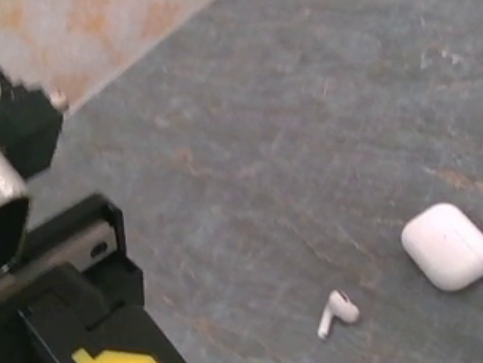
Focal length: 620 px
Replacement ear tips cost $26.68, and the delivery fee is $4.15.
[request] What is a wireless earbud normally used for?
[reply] It is worn in the ear to listen to music, calls or other audio.
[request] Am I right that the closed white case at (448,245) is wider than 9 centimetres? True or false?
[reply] False
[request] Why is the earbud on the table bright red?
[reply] The earbud is not red; it is white.
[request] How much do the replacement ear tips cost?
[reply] The replacement ear tips cost $26.68.
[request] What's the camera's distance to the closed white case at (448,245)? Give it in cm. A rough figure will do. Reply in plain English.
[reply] The closed white case at (448,245) is at a depth of 40 centimetres.
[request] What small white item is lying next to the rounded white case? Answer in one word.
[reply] Earbud
